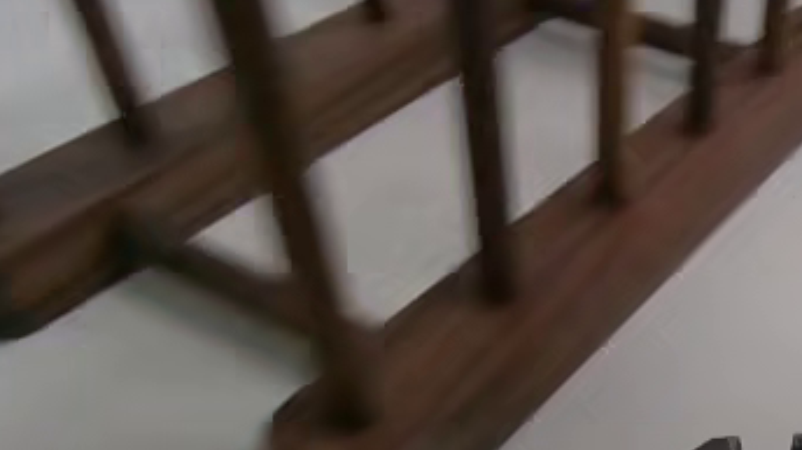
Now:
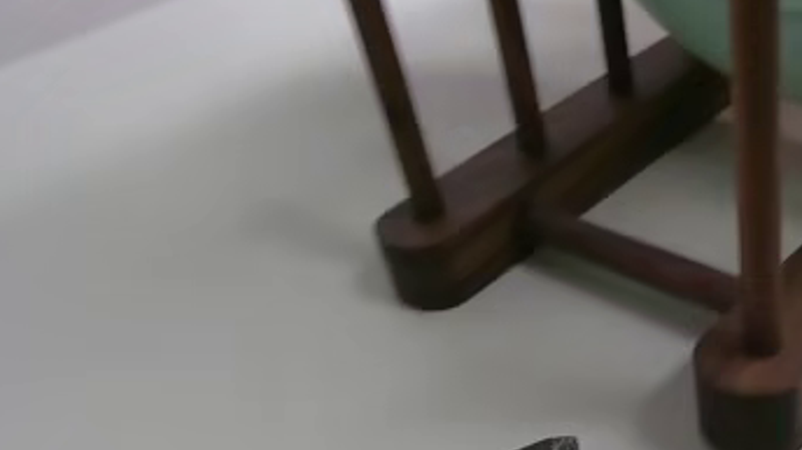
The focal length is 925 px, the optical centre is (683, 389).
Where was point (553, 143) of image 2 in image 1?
[165, 139]
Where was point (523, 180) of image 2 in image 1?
[112, 188]
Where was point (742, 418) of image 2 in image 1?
out of view
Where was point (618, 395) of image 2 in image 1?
out of view
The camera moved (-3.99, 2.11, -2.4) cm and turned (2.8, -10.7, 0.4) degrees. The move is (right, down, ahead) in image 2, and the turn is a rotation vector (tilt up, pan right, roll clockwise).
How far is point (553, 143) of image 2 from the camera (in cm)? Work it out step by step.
In image 1: (165, 139)
Lens distortion: small
With the camera's turn undone = (165, 139) rotated by (-2.8, 10.7, -0.4) degrees = (376, 207)
Shift in x = 376 − 553 = -177 px
Pixels from centre = 376 − 683 = -307 px
Depth = (focal length × move right − pixels from centre × move ahead) ÷ shift = (925 × (-3.99) − (-307) × (-2.4)) ÷ (-177) = (-3690.75 − 736.8) ÷ (-177) = -4427.55 ÷ (-177) = 25.0 cm
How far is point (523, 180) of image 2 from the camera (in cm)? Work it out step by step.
In image 1: (112, 188)
Lens distortion: too large to triangulate
Depth ≈ 23.5 cm
